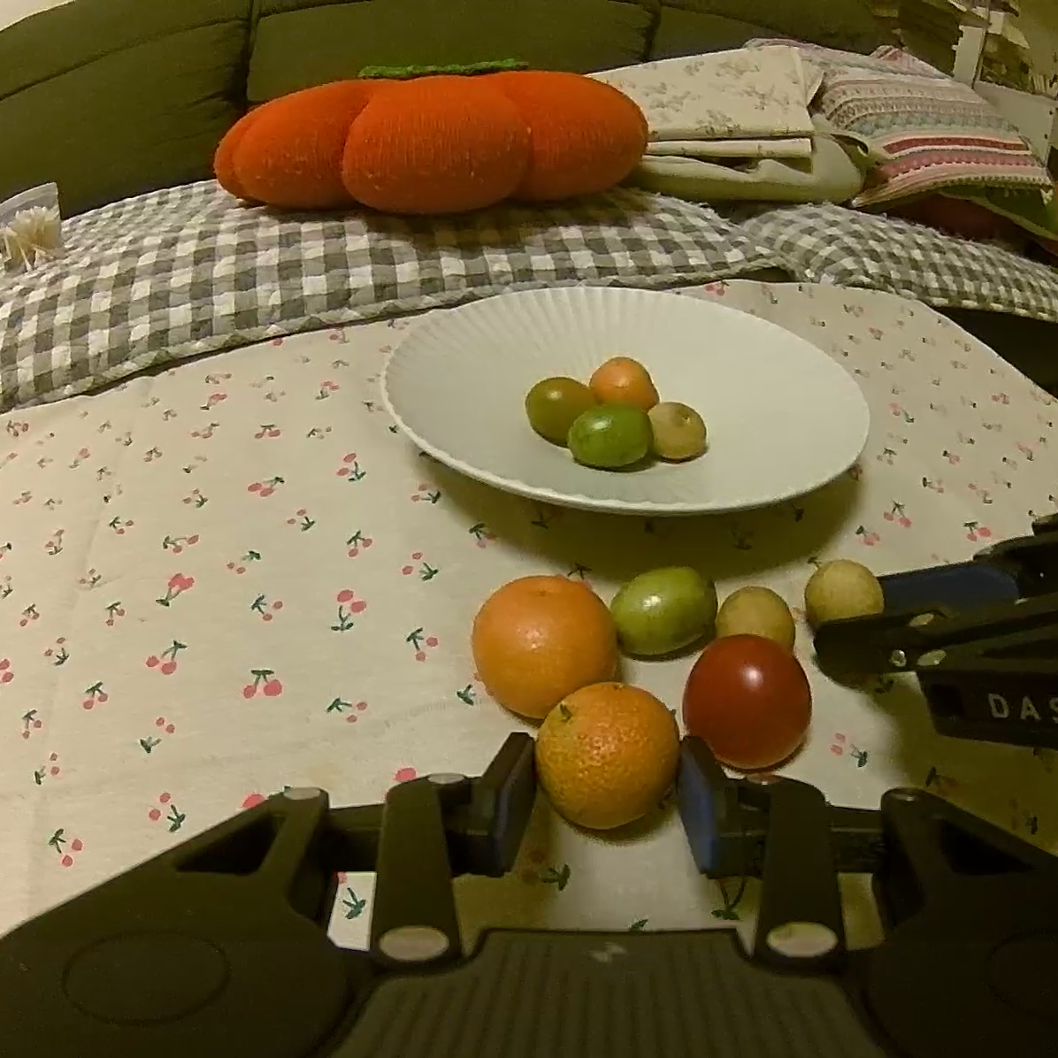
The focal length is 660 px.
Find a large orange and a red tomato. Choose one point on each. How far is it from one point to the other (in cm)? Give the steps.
Large orange: pixel (543, 644), depth ~ 17.3 cm
Red tomato: pixel (747, 700), depth ~ 16.9 cm
Difference in the image plane ~ 5.5 cm
Depth difference = 17.3 - 16.9 = 0.4 cm
Straight-line distance = sqrt(difference in the image plane**2 + depth difference**2) = sqrt(5.5**2 + 0.4**2) = 5.5 cm
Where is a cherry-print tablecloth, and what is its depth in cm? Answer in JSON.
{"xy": [174, 567], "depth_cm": 22.3}
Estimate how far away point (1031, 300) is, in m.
0.597
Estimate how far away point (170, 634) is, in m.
0.199
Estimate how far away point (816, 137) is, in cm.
55.6
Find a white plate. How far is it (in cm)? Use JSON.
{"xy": [457, 372], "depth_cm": 28.8}
